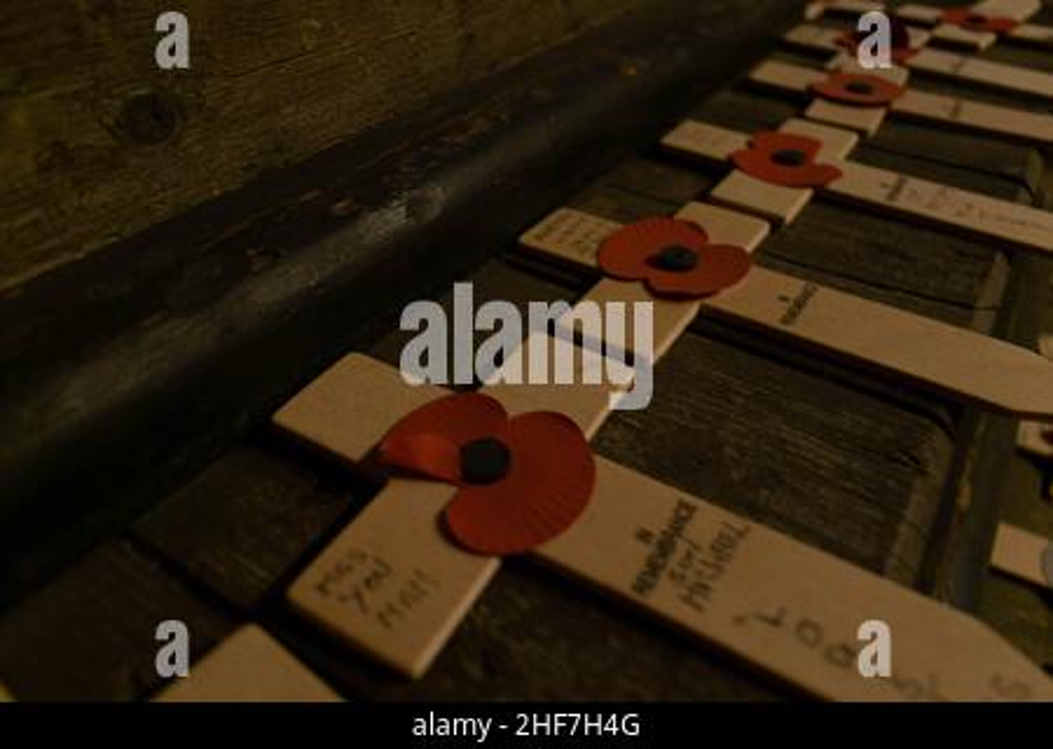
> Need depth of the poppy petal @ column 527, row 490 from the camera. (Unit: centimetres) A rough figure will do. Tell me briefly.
Approximately 20 cm.
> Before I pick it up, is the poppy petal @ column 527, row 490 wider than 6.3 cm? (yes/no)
no
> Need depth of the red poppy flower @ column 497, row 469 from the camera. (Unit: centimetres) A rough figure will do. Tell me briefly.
Depth: 20 cm.
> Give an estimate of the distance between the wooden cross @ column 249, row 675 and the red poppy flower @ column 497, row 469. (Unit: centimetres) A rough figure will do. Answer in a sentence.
It's about 5 cm.
